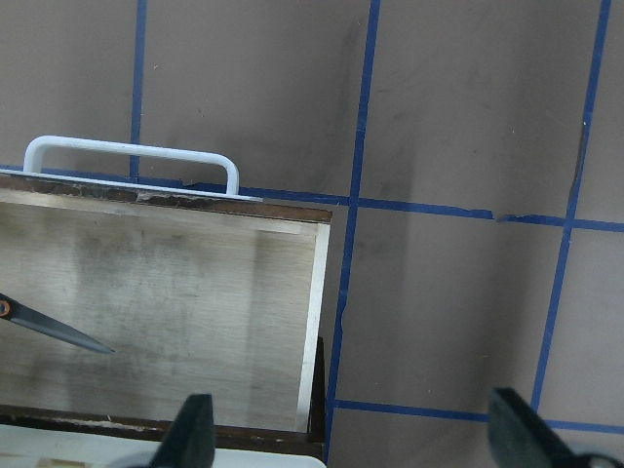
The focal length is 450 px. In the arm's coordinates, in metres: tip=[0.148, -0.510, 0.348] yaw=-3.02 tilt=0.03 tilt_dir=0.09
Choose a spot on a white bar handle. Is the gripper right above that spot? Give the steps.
White bar handle: at (40, 145)
Spot straight below the gripper: (334, 257)
Offset right in the picture ≈ -0.229 m
Offset up in the picture ≈ 0.114 m
Picture right, in the arm's axes = (cos(yaw), sin(yaw)) = (cos(-3.02), sin(-3.02)) = (-0.993, -0.121)
Picture up, in the arm's axes = (-sin(yaw), cos(yaw)) = (0.121, -0.993)
Move = offset right * picture right + offset up * picture up = -0.229 * (-0.993, -0.121) + 0.114 * (0.121, -0.993) = (0.241, -0.085) m
New position = tip + move = (0.148, -0.510) + (0.241, -0.085) = (0.389, -0.595) m
Distance to move = sqrt(0.241^2 + (-0.085)^2) = 0.256 m
Lined up (within 0.02 m)? 0.256 >= 0.02, so no
